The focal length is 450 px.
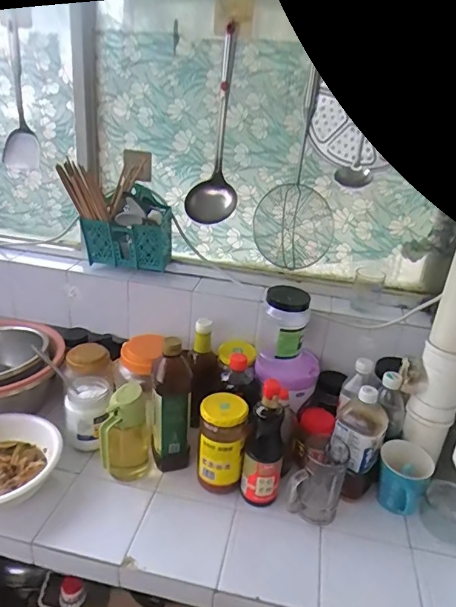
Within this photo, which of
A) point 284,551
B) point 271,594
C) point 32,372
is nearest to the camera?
point 271,594

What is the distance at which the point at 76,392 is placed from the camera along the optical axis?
2.876 feet

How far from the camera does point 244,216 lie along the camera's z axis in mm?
995

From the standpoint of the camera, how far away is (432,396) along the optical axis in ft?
2.617

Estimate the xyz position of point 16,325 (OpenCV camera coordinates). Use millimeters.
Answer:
(-498, 51, 1057)

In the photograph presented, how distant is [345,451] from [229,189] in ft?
1.796

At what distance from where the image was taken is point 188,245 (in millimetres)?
1044

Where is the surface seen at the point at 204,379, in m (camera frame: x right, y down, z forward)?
(-0.049, 0.160, 0.945)

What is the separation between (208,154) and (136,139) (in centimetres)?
16.0

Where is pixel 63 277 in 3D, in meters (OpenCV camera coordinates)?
(-0.387, -0.062, 1.058)

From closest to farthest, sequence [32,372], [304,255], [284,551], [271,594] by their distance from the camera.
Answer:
1. [271,594]
2. [284,551]
3. [32,372]
4. [304,255]

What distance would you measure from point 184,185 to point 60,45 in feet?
1.237

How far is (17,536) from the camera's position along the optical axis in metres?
0.730

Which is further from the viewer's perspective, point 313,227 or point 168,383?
point 313,227

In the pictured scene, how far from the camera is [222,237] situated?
1.023m

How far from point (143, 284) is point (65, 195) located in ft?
0.953

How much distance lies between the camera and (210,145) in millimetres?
956

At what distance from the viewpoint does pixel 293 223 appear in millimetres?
969

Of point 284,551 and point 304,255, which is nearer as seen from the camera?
point 284,551

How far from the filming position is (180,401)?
0.831 m

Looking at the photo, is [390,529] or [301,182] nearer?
[390,529]

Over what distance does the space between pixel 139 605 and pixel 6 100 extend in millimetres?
1153

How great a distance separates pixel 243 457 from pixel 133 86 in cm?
77.2
